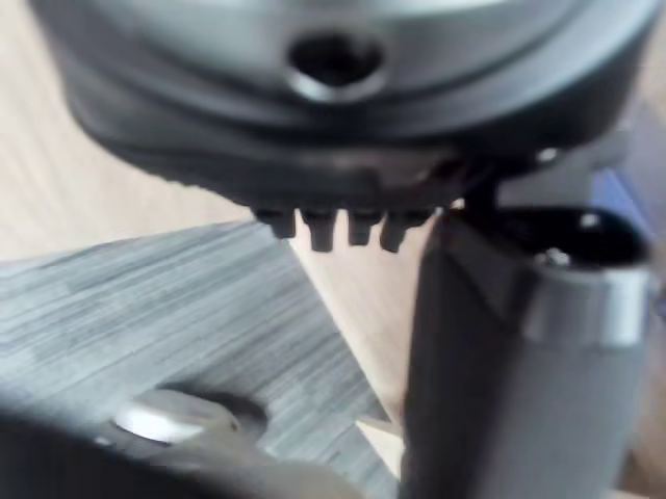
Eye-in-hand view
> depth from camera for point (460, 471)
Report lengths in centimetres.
~6.2 cm
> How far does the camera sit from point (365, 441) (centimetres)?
~61.4 cm
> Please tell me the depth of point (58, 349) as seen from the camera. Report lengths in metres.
~0.468 m
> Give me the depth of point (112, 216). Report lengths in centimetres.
~41.8 cm
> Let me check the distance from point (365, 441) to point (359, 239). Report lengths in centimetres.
~61.6 cm
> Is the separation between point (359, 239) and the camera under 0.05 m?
No
